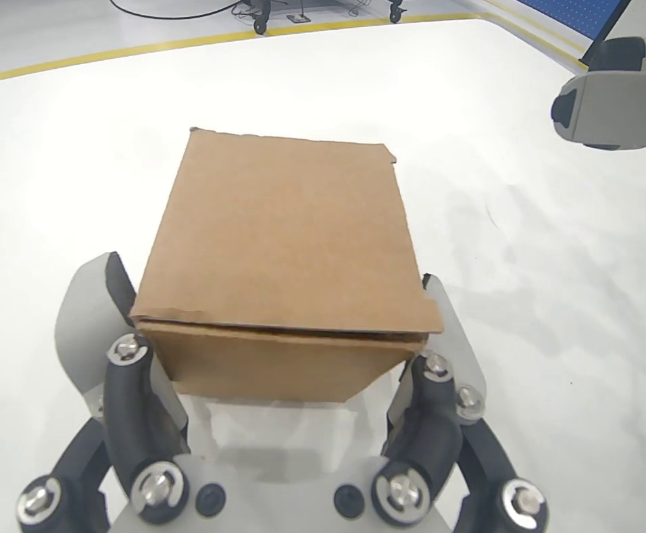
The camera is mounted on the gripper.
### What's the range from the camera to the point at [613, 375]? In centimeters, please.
Roughly 20.0 centimeters.

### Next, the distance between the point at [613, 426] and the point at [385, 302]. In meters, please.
Roughly 0.185 meters.

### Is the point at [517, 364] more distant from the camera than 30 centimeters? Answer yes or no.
No.

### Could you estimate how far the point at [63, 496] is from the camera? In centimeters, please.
Roughly 5.8 centimeters.

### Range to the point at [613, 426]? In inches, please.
Roughly 7.2 inches.

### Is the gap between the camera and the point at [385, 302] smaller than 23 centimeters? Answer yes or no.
Yes.

